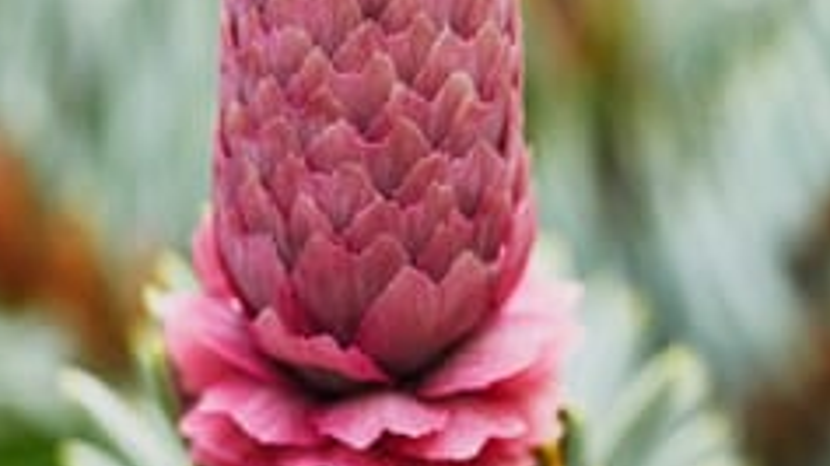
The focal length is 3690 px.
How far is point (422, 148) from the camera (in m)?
0.17
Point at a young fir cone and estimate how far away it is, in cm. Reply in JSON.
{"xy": [369, 145], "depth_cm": 16.6}
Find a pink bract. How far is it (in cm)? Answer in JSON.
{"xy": [372, 436], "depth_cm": 16.8}
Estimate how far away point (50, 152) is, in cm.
24.3
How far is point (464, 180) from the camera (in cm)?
16.8
